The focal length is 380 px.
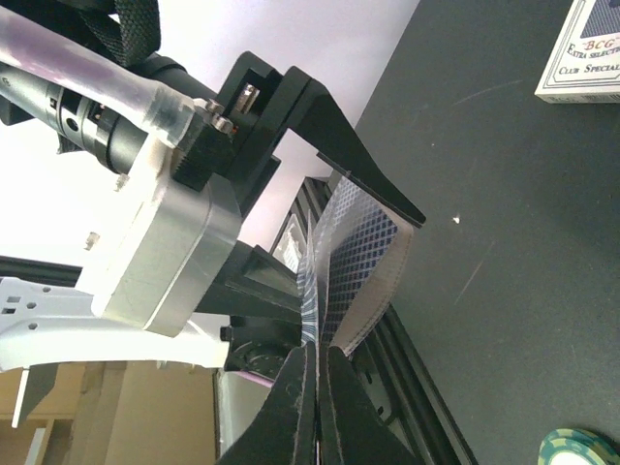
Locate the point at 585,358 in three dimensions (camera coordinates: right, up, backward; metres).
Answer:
(0.163, -0.073, -0.218)

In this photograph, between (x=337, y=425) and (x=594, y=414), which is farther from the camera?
(x=594, y=414)

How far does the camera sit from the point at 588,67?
23.1 cm

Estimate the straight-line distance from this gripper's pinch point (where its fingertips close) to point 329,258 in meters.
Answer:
0.065

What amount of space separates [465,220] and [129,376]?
328.9 cm

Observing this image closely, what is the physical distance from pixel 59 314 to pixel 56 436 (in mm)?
3379

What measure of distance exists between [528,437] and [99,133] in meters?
0.296

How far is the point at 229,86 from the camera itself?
0.144 metres

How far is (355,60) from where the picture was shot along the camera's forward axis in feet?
1.783

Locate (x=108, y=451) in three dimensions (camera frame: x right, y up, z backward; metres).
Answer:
(-1.384, -1.532, -2.630)

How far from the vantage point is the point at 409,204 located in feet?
0.545

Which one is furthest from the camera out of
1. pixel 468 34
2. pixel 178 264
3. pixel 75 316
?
pixel 468 34

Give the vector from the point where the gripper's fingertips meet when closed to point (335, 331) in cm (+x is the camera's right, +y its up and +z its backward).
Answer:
(0.8, -0.1, -3.7)

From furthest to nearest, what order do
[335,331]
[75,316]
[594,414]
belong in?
1. [75,316]
2. [594,414]
3. [335,331]

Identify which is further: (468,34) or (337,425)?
(468,34)

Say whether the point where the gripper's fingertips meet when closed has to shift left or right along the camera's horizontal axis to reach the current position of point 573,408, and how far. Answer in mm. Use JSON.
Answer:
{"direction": "right", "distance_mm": 153}

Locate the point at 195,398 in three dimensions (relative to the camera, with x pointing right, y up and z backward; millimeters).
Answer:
(-886, -1319, -3012)

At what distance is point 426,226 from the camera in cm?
36.2

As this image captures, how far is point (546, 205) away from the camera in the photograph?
257 mm

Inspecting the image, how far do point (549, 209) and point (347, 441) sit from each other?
10.12 inches

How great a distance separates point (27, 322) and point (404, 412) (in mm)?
325

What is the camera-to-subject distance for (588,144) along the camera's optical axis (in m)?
0.240

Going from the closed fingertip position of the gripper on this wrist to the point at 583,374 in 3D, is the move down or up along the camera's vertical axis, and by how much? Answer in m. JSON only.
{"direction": "down", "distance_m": 0.048}

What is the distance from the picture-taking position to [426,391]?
0.321 meters

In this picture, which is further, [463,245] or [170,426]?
[170,426]

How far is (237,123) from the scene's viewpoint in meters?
0.147

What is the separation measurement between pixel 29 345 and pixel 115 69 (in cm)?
30.6
